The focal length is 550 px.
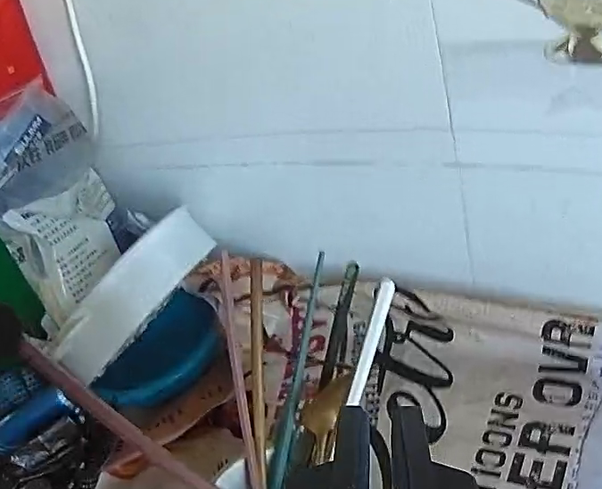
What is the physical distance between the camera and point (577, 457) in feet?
1.146

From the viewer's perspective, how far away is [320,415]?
0.291 meters

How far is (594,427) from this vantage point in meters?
0.364

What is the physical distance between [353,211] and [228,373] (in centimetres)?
18.6

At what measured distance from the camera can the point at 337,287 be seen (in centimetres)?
49.5

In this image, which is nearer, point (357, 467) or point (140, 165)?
point (357, 467)

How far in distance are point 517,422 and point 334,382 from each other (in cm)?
19.5

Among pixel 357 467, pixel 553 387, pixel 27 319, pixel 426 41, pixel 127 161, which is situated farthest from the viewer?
pixel 127 161

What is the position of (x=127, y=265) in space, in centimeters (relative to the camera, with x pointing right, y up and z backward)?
(-13.8, -1.5, -42.2)

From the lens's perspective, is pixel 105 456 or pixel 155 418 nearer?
pixel 105 456

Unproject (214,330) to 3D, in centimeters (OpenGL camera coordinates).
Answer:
(-8.1, -7.8, -50.0)

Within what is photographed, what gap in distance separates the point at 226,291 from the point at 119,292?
0.105 meters

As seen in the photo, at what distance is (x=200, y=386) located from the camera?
0.496 metres

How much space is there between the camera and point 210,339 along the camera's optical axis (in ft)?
1.624

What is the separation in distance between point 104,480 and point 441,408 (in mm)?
317

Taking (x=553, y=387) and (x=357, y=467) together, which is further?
(x=553, y=387)

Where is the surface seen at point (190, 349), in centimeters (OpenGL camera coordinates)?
(-10.2, -9.4, -49.2)

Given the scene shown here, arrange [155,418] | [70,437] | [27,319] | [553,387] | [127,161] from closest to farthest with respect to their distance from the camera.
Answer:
[553,387], [70,437], [155,418], [27,319], [127,161]

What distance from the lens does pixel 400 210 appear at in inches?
17.63

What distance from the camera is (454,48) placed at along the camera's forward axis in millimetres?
342

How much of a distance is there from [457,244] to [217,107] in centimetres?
23.8

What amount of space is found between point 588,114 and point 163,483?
1.473 ft

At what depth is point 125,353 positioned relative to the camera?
50.4 cm
